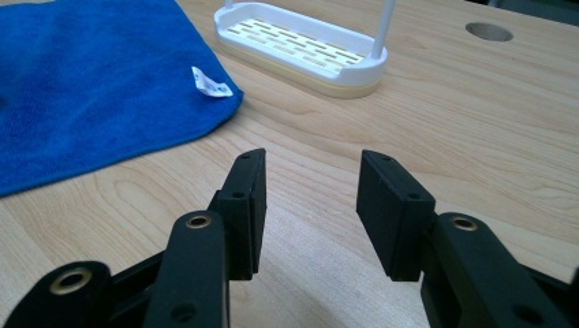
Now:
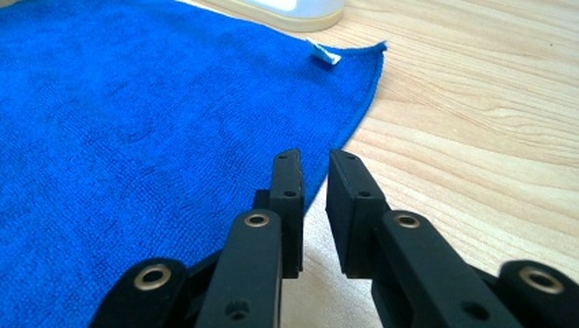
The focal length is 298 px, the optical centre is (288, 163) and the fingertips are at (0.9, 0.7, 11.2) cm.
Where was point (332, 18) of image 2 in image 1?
[371, 87]
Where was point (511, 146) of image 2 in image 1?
[564, 231]
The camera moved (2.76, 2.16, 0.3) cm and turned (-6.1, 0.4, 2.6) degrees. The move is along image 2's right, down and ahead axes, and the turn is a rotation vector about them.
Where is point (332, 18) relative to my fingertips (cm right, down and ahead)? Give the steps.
In image 1: (371, 87)
Lens distortion: small
Corrected for the turn = (371, 87) rotated by (6.1, -0.4, -2.6) degrees = (367, 48)
Disparity in x = 367 − 332 = 35 px
Pixels from centre = 367 − 288 = 79 px
Depth = (focal length × move right − pixels from centre × move ahead) / disparity = (298 × 2.76 − 79 × 0.3) / 35 = (822.48 − 23.7) / 35 = 798.78 / 35 = 22.8 cm
Right of the camera = (x − centre x) × depth / focal length = (332 − 288) × 22.8 / 298 = 3.4 cm
Down from the camera = (y − centre y) × depth / focal length = (18 − 163) × 22.8 / 298 = -11.1 cm
Offset = (right, down, depth) − fingertips = (3.4, -11.1, 22.8) − (0.9, 0.7, 11.2) = (2.5, -11.8, 11.6) cm
Between the fingers? no
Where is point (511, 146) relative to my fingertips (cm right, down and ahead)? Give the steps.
In image 1: (564, 231)
Lens distortion: small
Corrected for the turn = (564, 231) rotated by (6.1, -0.4, -2.6) degrees = (558, 186)
Disparity in x = 558 − 511 = 47 px
Pixels from centre = 558 − 288 = 270 px
Depth = (focal length × move right − pixels from centre × move ahead) / disparity = (298 × 2.76 − 270 × 0.3) / 47 = (822.48 − 81) / 47 = 741.48 / 47 = 15.8 cm
Right of the camera = (x − centre x) × depth / focal length = (511 − 288) × 15.8 / 298 = 11.8 cm
Down from the camera = (y − centre y) × depth / focal length = (146 − 163) × 15.8 / 298 = -0.9 cm
Offset = (right, down, depth) − fingertips = (11.8, -0.9, 15.8) − (0.9, 0.7, 11.2) = (10.9, -1.6, 4.6) cm
Between the fingers? no
